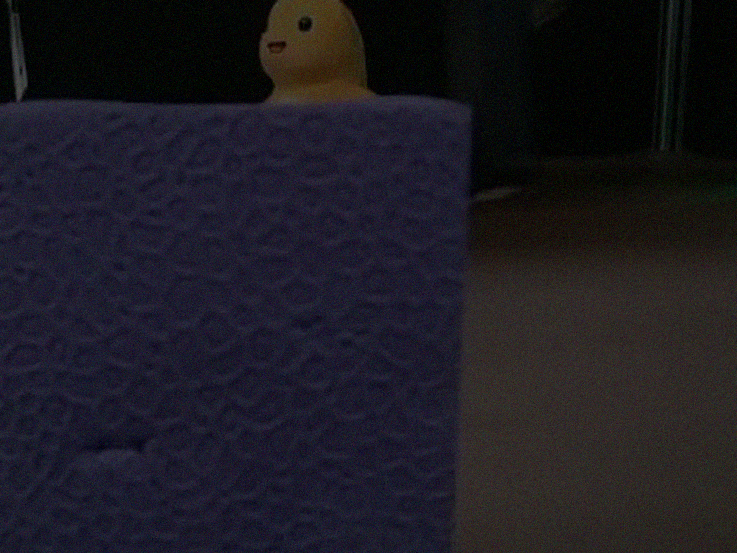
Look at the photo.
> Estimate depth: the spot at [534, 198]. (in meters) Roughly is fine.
I'd estimate 0.88 metres.
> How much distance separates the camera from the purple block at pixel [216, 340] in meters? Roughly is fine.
Around 0.09 metres.
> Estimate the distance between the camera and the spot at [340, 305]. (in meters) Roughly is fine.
Close to 0.09 metres.
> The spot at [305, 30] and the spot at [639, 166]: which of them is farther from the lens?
The spot at [639, 166] is more distant.
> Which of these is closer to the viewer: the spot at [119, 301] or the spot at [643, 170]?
Pretty sure it's the spot at [119, 301].
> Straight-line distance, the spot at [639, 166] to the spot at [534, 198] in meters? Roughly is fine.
0.36 metres
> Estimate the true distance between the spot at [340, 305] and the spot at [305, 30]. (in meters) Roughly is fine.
Looks like 0.78 metres.
